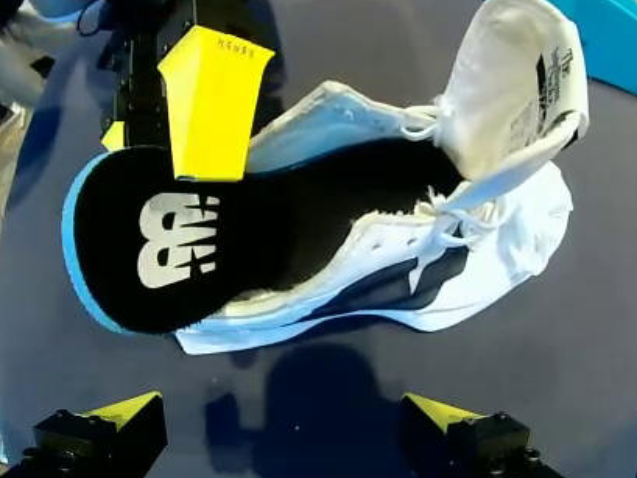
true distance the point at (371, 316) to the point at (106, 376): 7.7 inches
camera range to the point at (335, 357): 7.7 inches
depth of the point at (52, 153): 10.2 inches
